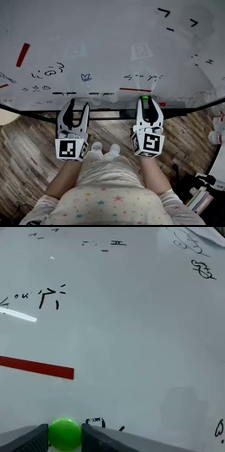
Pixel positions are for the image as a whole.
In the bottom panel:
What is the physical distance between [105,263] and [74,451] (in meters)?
0.21

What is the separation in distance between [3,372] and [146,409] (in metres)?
0.14

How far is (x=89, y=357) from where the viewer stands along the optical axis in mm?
116

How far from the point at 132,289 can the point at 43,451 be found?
0.616ft

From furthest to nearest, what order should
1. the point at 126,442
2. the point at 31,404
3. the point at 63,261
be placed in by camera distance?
the point at 63,261
the point at 31,404
the point at 126,442

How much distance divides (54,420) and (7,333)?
0.349 feet

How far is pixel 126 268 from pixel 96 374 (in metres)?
0.14

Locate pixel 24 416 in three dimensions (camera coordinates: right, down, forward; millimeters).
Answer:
(-75, 69, 83)

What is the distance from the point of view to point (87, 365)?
4.42 inches

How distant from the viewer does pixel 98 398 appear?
0.10 m

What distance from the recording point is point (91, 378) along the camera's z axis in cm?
10.9

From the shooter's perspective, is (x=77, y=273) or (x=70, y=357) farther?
(x=77, y=273)

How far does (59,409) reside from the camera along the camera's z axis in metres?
0.09

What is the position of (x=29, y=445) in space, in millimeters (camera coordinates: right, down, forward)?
(-48, 68, 52)

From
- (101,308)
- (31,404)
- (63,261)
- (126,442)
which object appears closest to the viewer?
(126,442)

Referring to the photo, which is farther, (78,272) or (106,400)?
(78,272)

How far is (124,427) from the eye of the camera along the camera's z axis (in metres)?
0.10

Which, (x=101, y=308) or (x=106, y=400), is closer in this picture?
(x=106, y=400)

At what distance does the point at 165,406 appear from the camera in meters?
0.11

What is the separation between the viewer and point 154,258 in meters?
0.19

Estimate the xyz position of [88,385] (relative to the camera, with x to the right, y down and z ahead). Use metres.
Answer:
(-0.019, 0.040, 0.106)

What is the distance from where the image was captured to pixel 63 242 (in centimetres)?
18.0

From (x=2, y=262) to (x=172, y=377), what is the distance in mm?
293
